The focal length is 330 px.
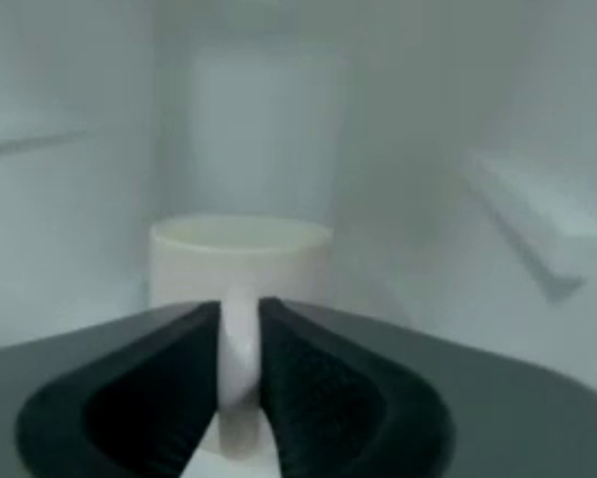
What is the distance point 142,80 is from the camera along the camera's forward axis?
18.9 cm

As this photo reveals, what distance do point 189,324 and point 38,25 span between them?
0.536ft

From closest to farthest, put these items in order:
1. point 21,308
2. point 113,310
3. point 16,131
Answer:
point 16,131, point 21,308, point 113,310

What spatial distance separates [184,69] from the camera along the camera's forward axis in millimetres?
199

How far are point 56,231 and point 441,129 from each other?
0.225 meters

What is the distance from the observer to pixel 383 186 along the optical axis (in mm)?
202

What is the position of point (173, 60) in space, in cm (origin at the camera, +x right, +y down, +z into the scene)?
(-8.6, -12.1, 19.7)

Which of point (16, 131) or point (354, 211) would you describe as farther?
point (354, 211)

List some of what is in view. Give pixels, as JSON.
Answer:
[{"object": "white cup", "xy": [242, 246]}]

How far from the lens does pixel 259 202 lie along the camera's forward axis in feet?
0.755

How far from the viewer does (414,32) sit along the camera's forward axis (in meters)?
0.157

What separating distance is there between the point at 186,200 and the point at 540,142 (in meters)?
0.222

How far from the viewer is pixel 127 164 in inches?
7.85

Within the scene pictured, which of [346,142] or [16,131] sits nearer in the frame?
[16,131]

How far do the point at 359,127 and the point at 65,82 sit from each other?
174 millimetres

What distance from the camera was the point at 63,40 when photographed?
129mm

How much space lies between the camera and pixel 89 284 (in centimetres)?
19.8

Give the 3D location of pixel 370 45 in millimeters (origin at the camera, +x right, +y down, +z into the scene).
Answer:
(45, -106, 169)
